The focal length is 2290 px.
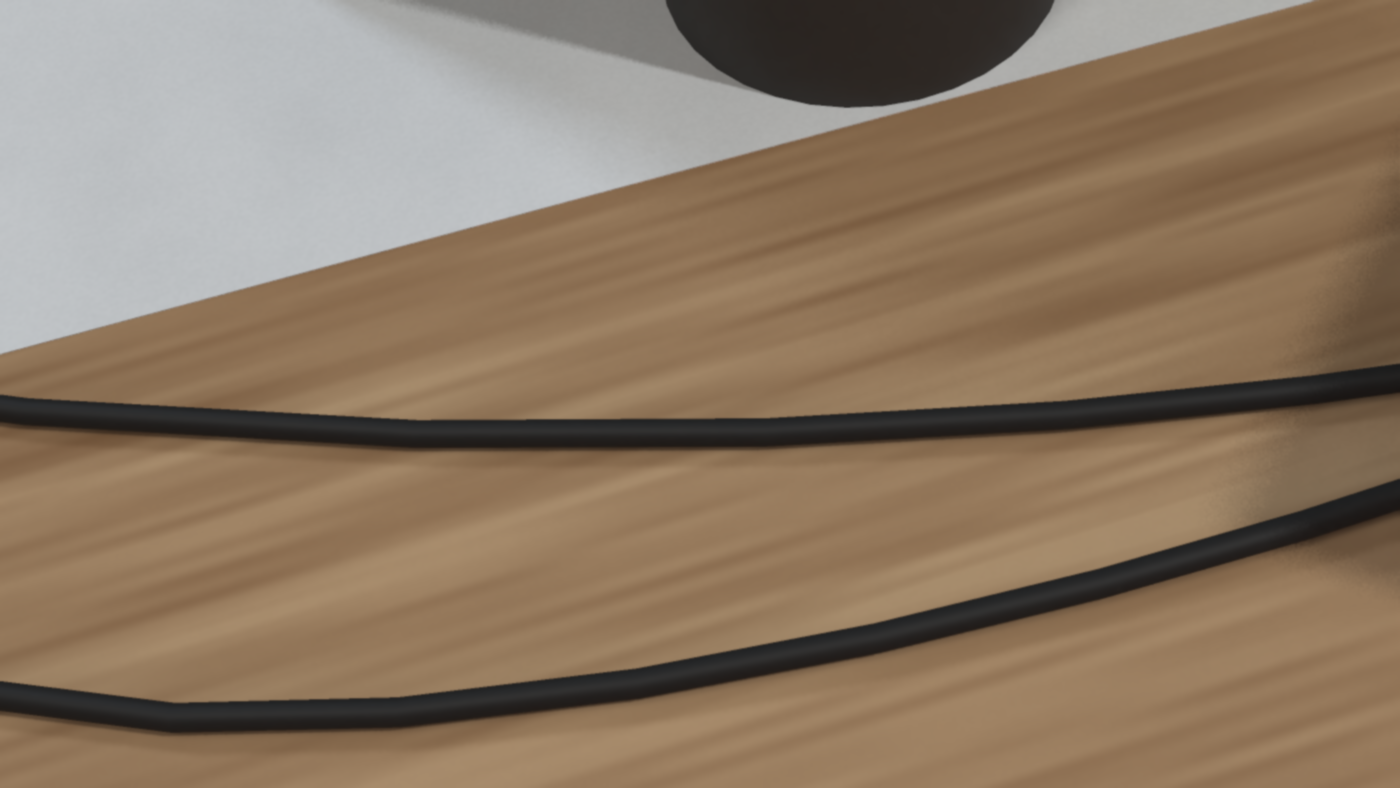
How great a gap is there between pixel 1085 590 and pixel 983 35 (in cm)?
8.8

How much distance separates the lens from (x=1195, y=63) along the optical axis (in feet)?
1.065

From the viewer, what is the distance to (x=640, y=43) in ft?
1.105

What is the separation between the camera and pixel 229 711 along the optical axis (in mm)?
273

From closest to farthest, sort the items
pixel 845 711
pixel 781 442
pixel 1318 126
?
1. pixel 845 711
2. pixel 781 442
3. pixel 1318 126

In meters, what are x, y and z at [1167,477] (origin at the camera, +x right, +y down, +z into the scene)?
(0.058, 0.010, 0.285)

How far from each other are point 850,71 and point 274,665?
0.114 meters

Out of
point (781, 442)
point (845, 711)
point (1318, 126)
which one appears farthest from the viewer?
point (1318, 126)

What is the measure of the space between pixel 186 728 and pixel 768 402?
0.083m

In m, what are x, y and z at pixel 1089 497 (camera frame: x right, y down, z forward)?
(0.048, 0.013, 0.284)

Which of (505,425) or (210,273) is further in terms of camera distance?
(210,273)

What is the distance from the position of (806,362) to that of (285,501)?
7.0cm

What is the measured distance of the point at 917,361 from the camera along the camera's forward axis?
0.980 ft

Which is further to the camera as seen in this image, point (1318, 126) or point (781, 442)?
point (1318, 126)

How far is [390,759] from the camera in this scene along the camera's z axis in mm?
272

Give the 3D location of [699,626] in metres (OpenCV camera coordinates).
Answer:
(0.000, 0.028, 0.278)

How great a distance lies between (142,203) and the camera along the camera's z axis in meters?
0.327

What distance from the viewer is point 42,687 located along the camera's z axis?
27.8 cm

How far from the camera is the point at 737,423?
0.291m

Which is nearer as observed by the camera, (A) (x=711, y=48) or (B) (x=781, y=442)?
(B) (x=781, y=442)

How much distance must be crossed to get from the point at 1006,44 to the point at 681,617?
0.330ft

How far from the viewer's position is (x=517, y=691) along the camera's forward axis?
27.1cm
